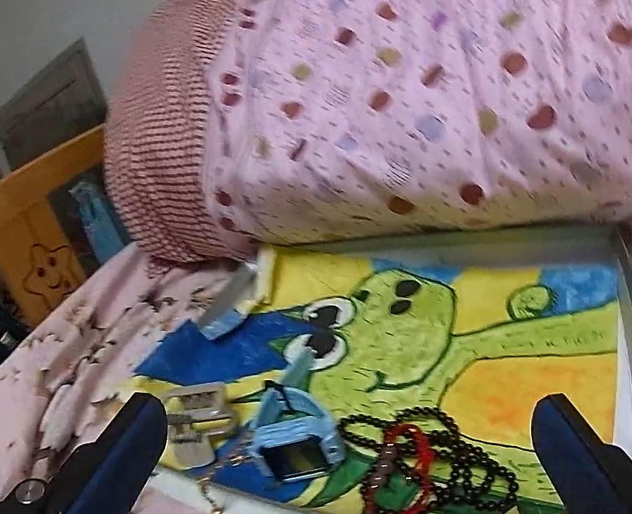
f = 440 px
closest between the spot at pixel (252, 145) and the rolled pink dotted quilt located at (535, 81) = the rolled pink dotted quilt located at (535, 81)
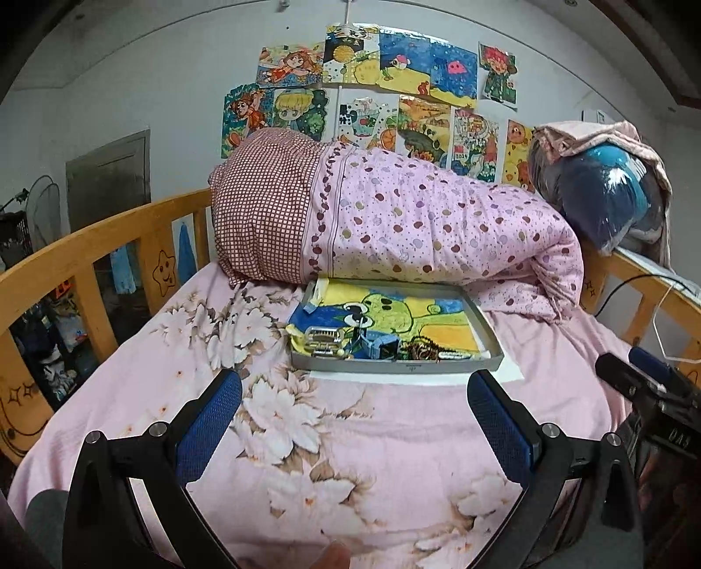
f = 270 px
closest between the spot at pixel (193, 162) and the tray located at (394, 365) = the tray located at (394, 365)
